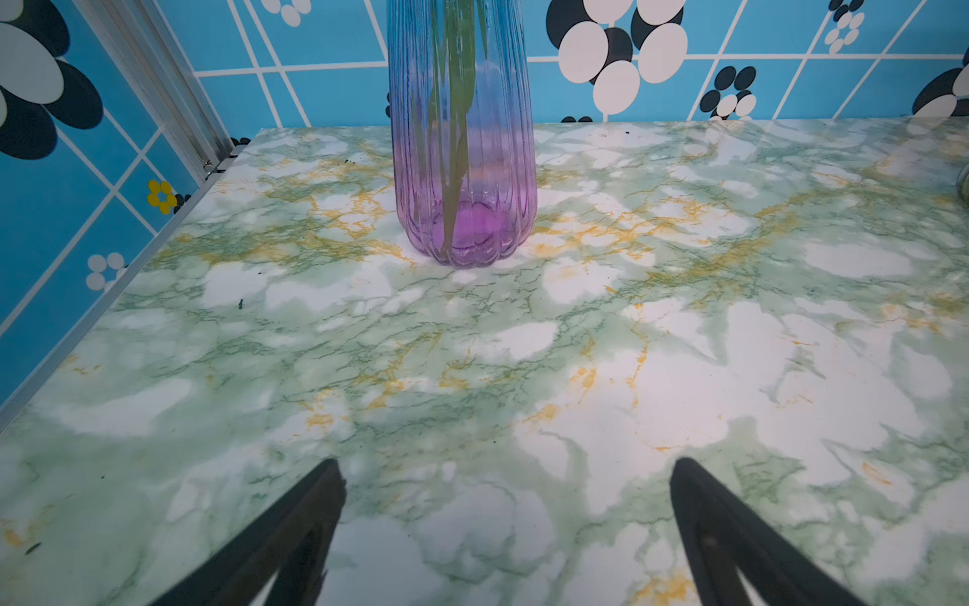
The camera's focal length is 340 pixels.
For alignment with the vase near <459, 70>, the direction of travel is left.
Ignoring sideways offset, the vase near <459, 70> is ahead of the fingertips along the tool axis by 16 centimeters.
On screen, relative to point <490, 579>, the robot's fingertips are higher.
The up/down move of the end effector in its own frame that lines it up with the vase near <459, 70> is 10 centimeters up.
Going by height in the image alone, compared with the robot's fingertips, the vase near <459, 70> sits higher.
